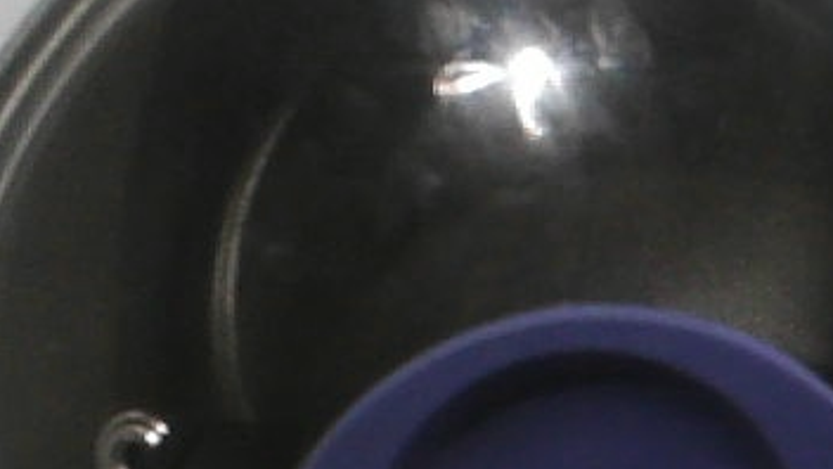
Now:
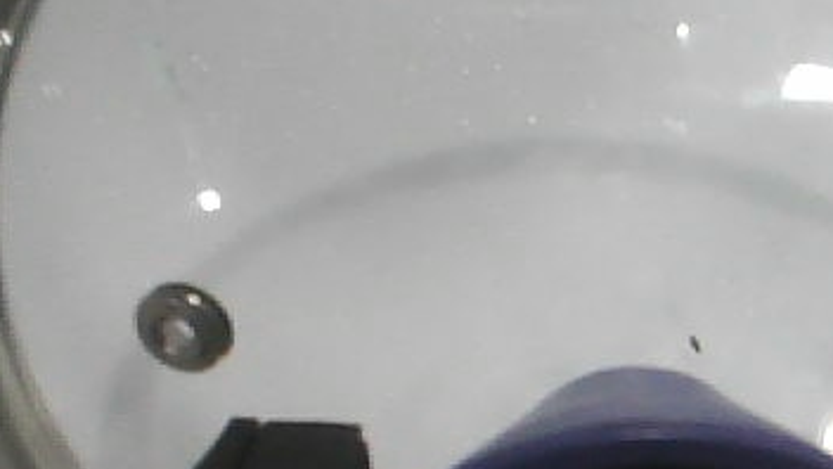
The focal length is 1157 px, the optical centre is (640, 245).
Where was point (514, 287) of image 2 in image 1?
out of view
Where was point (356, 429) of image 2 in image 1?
on the gripper
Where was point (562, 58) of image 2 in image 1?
out of view
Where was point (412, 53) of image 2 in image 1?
out of view
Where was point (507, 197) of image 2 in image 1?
out of view
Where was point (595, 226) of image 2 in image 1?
out of view
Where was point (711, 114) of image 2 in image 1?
out of view
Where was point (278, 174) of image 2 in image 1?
out of view
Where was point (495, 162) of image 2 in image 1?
out of view
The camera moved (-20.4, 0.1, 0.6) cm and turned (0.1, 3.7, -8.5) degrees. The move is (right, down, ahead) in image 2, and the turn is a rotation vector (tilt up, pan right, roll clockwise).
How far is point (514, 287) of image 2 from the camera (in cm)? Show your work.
Match in image 1: out of view, so can't triangulate
Estimated depth: about 21.0 cm
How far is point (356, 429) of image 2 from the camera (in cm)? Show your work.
Match in image 1: it moves with the camera, so can't triangulate
Estimated depth: about 10.4 cm
